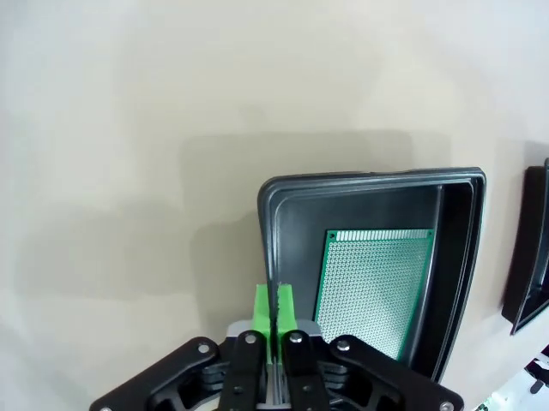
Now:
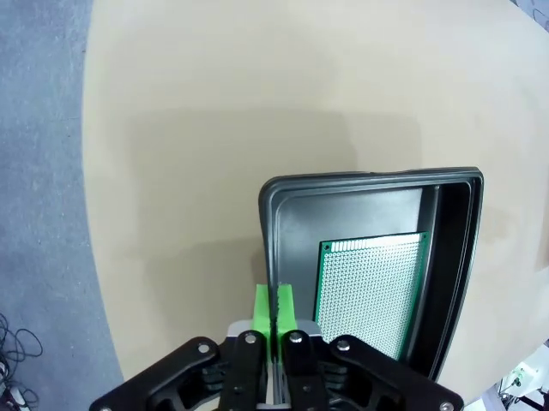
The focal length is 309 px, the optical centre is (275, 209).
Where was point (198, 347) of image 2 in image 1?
on the gripper
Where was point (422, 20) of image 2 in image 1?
out of view
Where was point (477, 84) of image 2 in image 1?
[252, 50]
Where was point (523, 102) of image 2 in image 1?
[415, 64]
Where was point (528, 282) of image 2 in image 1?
hidden
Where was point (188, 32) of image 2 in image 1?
out of view
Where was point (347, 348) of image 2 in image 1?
on the gripper
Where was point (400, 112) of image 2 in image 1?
[52, 154]
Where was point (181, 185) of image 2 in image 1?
out of view
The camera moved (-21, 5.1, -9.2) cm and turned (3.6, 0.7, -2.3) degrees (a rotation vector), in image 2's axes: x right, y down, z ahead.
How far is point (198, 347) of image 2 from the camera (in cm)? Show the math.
Match in image 1: it moves with the camera, so can't triangulate
Estimated depth ≈ 9.7 cm
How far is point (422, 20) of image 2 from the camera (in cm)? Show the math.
Match in image 1: out of view, so can't triangulate
Estimated depth ≈ 21.2 cm
